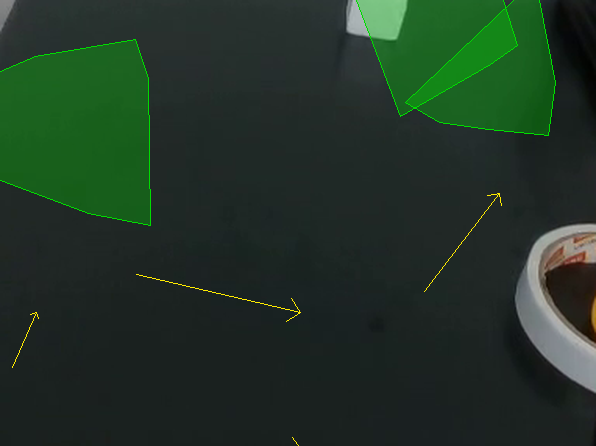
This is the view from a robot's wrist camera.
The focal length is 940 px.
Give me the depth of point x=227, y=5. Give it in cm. 62.8
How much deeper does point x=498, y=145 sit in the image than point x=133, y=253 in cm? 11.7
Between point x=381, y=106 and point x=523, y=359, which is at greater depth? point x=381, y=106
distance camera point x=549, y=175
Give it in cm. 53.7
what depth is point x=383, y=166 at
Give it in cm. 51.7
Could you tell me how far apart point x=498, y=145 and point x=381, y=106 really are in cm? 7.3
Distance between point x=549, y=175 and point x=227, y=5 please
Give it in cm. 24.3
